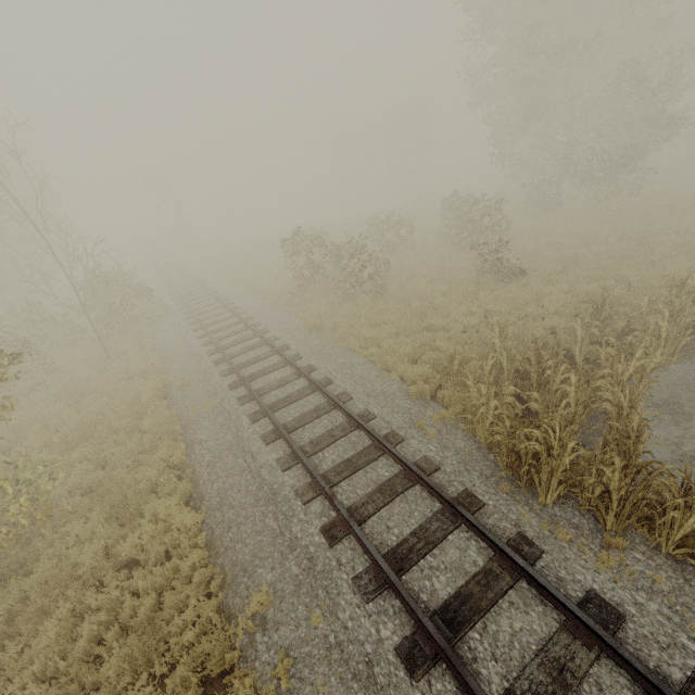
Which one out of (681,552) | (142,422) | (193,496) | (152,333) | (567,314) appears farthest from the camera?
(152,333)

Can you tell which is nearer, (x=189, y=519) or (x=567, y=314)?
(x=189, y=519)

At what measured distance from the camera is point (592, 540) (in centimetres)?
528

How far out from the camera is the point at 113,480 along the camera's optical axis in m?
8.28

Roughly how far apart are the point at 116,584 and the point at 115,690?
81.0 inches

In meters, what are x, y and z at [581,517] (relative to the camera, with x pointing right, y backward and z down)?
(3.78, -5.61, 2.74)

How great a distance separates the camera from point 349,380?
10.1 metres

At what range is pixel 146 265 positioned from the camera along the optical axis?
33.4 m

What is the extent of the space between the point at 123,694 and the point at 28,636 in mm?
2326

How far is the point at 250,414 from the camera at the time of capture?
9.30 metres

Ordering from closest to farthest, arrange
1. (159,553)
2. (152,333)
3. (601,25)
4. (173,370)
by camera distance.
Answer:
(159,553), (173,370), (152,333), (601,25)

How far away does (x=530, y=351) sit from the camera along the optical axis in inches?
390

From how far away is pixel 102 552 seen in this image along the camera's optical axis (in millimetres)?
6938

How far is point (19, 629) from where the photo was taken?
20.1 feet

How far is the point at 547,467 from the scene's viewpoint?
5.48 meters

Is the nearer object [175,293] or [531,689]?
[531,689]

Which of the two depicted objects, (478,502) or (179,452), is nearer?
(478,502)

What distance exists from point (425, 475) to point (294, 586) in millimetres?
2821

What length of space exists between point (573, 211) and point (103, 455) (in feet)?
96.4

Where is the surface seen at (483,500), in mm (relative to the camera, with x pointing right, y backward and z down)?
(2358, -6012, 2640)

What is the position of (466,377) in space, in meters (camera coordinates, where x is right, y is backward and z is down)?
(3.29, -9.60, 0.83)

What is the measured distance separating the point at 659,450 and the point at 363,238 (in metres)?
14.1
